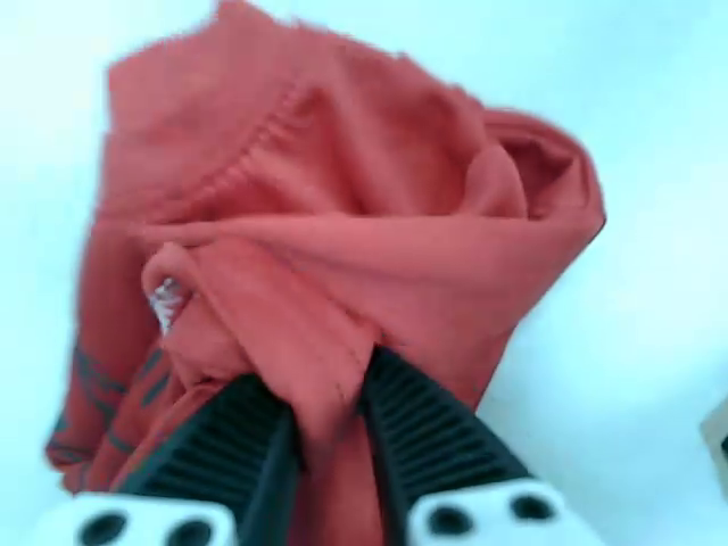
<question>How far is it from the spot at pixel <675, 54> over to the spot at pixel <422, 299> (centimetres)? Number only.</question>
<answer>8.2</answer>
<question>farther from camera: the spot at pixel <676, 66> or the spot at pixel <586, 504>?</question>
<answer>spot at pixel <586, 504></answer>
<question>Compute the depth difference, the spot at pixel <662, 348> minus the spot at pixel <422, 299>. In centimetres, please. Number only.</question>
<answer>3.8</answer>
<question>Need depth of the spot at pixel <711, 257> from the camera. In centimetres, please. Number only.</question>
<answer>14.4</answer>
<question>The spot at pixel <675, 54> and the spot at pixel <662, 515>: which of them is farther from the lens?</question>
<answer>spot at pixel <662, 515></answer>
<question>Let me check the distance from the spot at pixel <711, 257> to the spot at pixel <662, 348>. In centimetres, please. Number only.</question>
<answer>3.1</answer>
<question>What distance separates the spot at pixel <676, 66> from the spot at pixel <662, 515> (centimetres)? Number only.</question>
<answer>15.8</answer>
